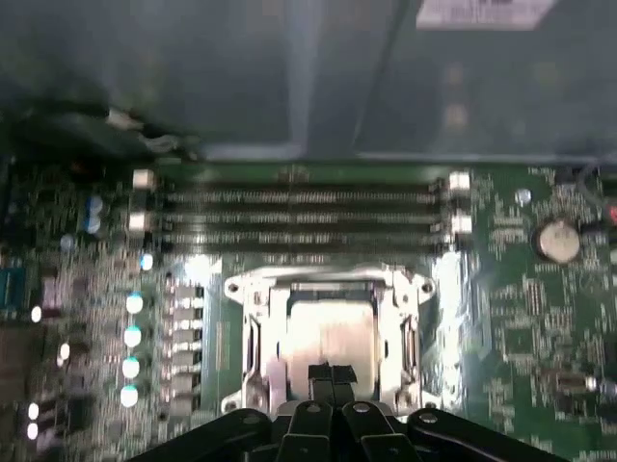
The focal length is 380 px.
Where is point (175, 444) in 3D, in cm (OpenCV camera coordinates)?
(-3.3, 5.1, 9.3)

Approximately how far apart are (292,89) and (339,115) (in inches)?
0.98

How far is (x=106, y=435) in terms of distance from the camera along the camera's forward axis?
17.7cm

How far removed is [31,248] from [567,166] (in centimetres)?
27.7

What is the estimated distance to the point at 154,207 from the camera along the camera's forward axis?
180 millimetres

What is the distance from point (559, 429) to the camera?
0.597ft

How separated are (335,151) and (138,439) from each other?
16.6 cm

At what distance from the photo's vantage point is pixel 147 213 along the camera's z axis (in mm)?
177

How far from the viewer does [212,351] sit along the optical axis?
183mm

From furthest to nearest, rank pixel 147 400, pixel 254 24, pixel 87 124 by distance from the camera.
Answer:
pixel 147 400 > pixel 87 124 > pixel 254 24

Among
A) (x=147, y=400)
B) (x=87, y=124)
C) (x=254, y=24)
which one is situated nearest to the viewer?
(x=254, y=24)

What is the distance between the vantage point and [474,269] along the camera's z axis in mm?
191

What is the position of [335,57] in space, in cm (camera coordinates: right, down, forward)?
(0.8, -5.2, 11.1)

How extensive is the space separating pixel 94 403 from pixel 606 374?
0.815 ft

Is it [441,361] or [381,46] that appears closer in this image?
[381,46]

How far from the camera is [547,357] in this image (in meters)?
0.187

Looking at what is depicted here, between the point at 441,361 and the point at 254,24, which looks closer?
the point at 254,24

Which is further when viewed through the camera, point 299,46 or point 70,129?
point 70,129

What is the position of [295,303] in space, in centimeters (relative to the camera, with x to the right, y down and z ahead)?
(-0.6, 3.2, 18.1)

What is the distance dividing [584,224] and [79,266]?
25.6 cm

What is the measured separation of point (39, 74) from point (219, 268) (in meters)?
0.105

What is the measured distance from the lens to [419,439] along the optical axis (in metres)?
0.106

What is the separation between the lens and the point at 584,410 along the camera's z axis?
18.3 cm
